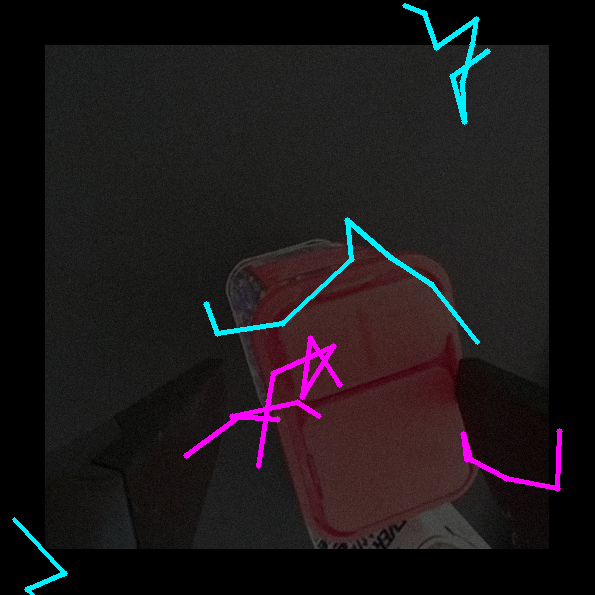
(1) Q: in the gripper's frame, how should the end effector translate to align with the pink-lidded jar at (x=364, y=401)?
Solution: right 0.5 cm; down 0.2 cm
